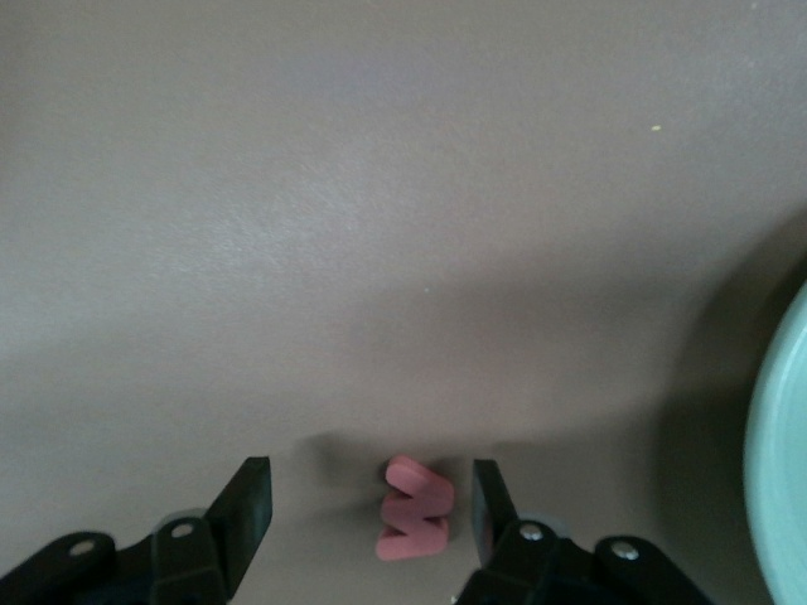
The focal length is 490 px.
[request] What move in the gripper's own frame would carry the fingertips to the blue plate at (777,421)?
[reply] Right: 11.2 centimetres, then up: 3.1 centimetres, then back: 2.9 centimetres
